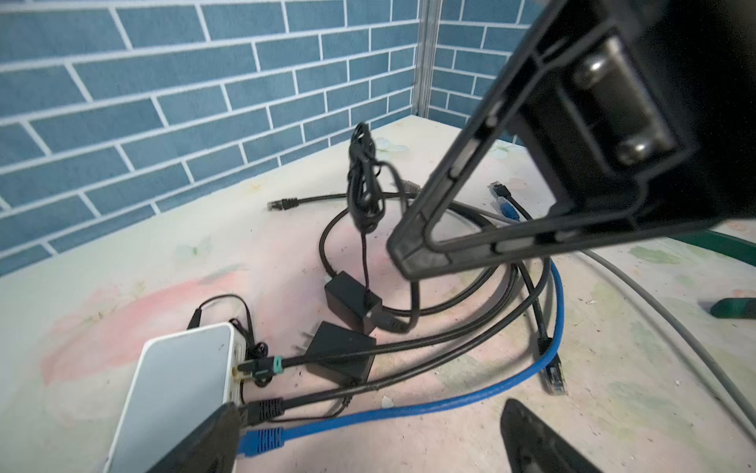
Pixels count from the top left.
[request] How far ahead, along the approach direction, is the small black plug near column 552, row 371 from the gripper fingers (millimetres)?
[reply] It's 87 millimetres.
[request] Measure the sideways offset of the small black plug near column 552, row 371 from the jaws. Measure in millimetres.
[reply] That's 149 millimetres to the right.
